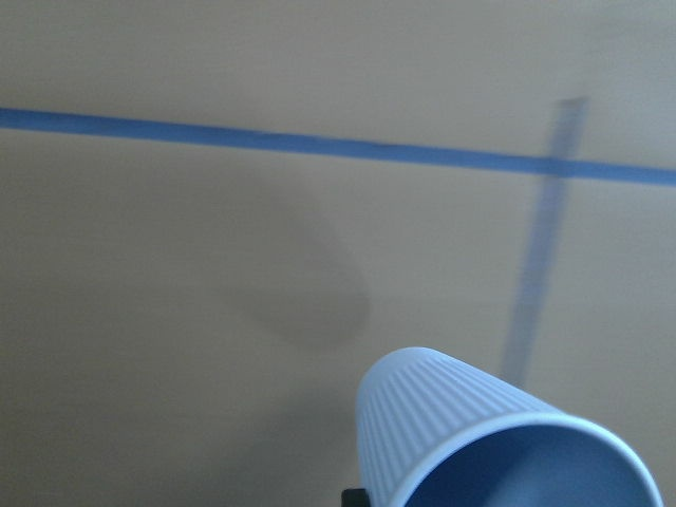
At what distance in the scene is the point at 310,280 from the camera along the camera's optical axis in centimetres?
26.0

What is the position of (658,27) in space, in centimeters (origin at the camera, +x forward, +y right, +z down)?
(25.6, 16.8, -12.0)

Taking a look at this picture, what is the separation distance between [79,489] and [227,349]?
114 mm

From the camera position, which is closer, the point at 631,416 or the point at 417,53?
the point at 417,53

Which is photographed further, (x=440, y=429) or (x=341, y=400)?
(x=341, y=400)

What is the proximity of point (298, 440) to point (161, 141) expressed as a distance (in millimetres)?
177

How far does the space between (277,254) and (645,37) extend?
0.737ft

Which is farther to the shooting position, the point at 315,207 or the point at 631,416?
the point at 631,416

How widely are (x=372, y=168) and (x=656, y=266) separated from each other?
7.01 inches

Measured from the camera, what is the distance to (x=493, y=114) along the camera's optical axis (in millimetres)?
255

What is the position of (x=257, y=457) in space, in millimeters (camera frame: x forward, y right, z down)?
(277, -46, 114)

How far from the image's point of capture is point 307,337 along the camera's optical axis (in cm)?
26.6

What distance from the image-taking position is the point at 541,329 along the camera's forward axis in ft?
0.930

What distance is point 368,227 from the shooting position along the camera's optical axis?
259mm

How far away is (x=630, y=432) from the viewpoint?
0.306 meters

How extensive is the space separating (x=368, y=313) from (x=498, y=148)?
111 mm

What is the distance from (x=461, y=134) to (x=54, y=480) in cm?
28.6

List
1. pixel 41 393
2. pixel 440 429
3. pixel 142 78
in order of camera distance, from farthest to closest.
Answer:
1. pixel 41 393
2. pixel 142 78
3. pixel 440 429

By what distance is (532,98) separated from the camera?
0.840 feet

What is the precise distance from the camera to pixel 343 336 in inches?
10.59

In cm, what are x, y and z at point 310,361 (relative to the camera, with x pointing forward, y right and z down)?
(26.9, -1.6, 5.8)

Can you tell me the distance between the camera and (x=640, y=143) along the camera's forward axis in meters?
0.268

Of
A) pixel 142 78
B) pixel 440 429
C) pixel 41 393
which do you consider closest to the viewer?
pixel 440 429
